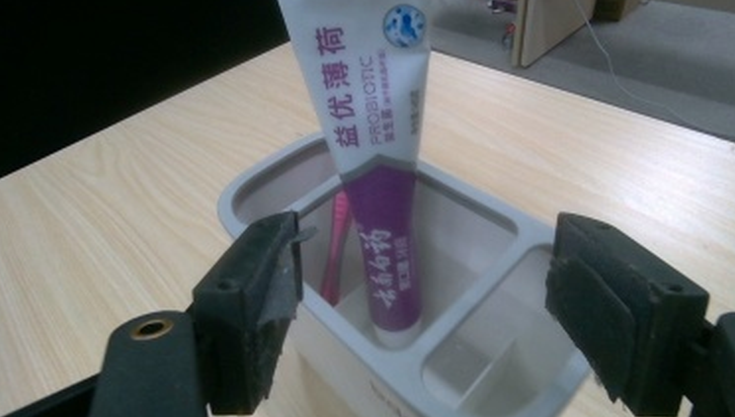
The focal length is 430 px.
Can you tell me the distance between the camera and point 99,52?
1.634ft

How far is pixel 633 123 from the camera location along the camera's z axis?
0.365 meters

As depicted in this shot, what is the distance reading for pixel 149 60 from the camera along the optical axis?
535 mm

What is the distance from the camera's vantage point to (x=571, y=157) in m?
0.345

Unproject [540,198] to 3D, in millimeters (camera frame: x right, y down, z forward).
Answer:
(130, -7, 316)

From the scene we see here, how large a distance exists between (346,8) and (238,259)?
84mm

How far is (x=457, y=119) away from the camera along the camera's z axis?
0.399 metres

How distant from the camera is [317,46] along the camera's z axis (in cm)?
13.1

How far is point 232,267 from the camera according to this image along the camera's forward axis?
7.4 centimetres

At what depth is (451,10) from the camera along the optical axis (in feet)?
6.949

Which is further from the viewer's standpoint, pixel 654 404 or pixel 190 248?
pixel 190 248

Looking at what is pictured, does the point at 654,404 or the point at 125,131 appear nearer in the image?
the point at 654,404

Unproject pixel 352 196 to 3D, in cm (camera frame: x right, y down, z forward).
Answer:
(-0.5, -0.4, 16.2)

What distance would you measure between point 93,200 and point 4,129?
0.622ft

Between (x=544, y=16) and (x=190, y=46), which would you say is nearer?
(x=190, y=46)

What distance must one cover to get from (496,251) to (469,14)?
7.120 feet

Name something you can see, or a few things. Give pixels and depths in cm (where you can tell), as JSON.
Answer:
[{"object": "toothpaste tube", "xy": [374, 143], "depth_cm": 14.6}, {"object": "toothbrush", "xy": [336, 246], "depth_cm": 19.4}, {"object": "holder", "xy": [483, 410]}]

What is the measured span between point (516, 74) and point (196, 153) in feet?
4.912
